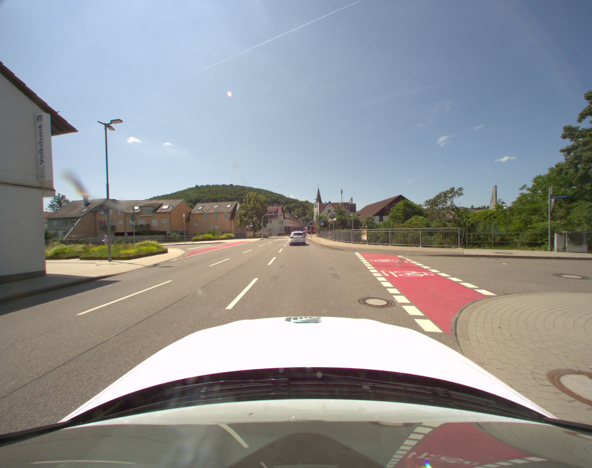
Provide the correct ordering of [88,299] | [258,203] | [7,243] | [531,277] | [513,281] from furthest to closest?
[258,203] > [7,243] > [531,277] > [513,281] > [88,299]

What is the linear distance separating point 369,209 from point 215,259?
59.3 meters

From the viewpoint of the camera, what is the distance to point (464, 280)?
671 centimetres

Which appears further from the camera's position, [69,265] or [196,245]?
[196,245]

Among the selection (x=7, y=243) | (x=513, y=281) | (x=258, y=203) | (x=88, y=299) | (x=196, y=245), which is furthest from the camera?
(x=258, y=203)

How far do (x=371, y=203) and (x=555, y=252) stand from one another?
6484 centimetres

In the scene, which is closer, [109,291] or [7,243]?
[109,291]

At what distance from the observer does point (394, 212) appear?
144 ft

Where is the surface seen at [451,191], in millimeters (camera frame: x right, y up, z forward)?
(10642, 2865, 15563)

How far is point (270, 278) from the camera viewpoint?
733 centimetres

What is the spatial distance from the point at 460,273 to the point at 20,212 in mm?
15612

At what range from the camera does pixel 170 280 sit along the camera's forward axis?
7.67 metres

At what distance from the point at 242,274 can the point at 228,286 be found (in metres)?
1.67

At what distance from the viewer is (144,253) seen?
1508 centimetres

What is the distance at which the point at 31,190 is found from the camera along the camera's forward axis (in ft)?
26.8

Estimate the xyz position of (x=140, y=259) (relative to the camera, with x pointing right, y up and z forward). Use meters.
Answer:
(-10.17, -1.66, 14.10)

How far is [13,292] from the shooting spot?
6239mm

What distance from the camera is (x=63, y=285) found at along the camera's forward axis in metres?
7.13

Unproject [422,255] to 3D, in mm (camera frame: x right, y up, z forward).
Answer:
(6806, -1267, 12278)

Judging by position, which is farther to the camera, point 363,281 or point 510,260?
point 510,260

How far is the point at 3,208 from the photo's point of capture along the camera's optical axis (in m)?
7.52

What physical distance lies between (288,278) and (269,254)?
7.67 metres

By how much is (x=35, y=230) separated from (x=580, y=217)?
26438mm
